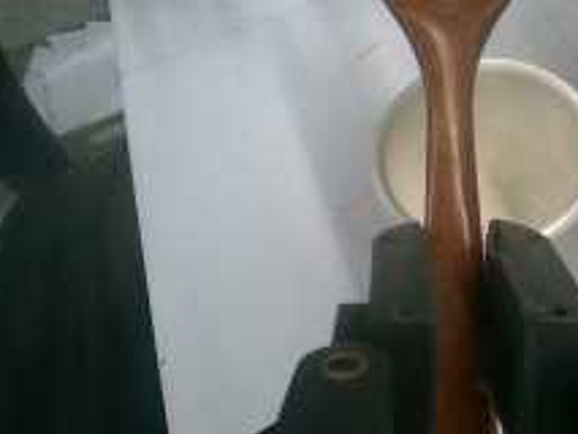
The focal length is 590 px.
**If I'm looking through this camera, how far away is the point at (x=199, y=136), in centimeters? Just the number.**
27.7

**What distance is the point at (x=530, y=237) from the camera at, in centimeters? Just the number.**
9.3

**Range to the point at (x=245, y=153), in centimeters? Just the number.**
26.6

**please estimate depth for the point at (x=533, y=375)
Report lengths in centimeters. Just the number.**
7.0

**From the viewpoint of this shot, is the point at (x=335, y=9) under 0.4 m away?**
Yes.

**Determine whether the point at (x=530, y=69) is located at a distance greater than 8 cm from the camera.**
Yes.

